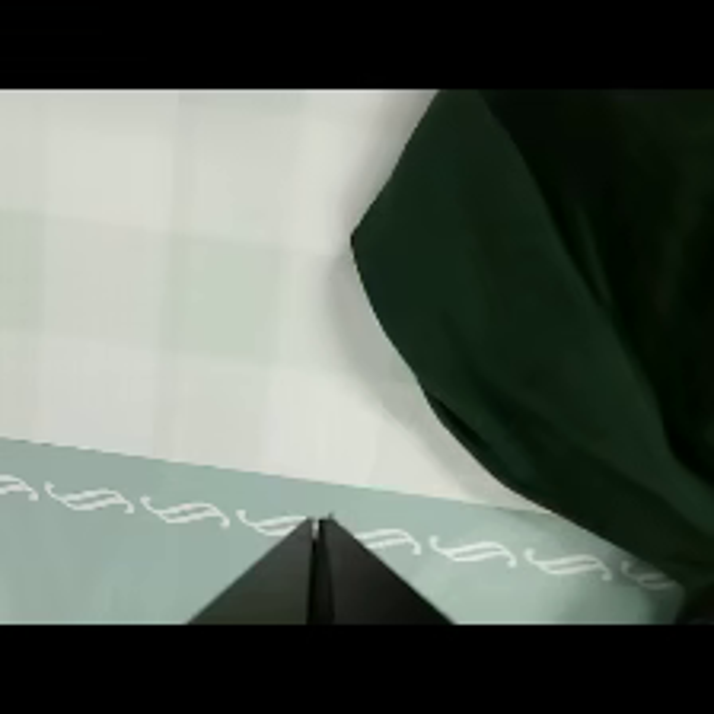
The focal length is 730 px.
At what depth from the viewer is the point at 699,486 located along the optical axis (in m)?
0.246

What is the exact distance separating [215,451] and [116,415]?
3.8 cm

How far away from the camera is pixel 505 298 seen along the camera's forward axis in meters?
0.235

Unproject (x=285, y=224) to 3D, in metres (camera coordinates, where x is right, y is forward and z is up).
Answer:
(-0.008, 0.245, 0.058)

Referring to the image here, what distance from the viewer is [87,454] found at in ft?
0.886

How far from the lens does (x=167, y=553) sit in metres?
0.282

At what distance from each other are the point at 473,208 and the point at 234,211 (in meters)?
0.078

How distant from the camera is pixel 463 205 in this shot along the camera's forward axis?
0.758 ft

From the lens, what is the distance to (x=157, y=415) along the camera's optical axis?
26.5 cm

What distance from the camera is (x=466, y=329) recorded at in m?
0.239

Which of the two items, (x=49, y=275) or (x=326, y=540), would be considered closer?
(x=326, y=540)

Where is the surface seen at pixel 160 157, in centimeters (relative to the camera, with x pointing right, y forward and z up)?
(-4.9, 24.0, 7.8)

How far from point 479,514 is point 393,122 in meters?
0.143

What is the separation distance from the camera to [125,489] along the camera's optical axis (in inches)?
10.79

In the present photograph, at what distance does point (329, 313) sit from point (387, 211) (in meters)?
0.039

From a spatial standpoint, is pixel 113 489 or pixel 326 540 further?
pixel 113 489

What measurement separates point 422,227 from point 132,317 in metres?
0.103

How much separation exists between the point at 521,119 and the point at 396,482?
0.130m

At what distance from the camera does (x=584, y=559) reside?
0.278 m

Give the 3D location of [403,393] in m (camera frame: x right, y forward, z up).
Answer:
(0.033, 0.259, 0.001)
